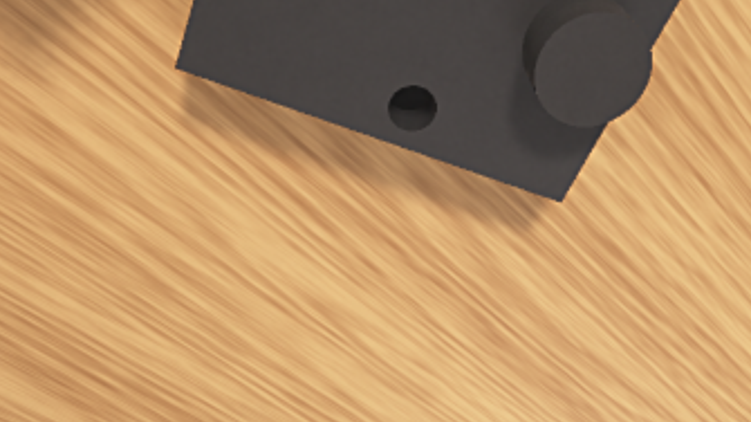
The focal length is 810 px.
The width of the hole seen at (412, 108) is 0.023 m.
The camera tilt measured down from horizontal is 59 degrees.
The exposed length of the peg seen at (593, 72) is 0.029 m.
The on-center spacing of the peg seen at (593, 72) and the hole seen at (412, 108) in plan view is 0.080 m.
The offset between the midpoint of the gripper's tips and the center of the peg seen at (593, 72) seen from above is 0.104 m.
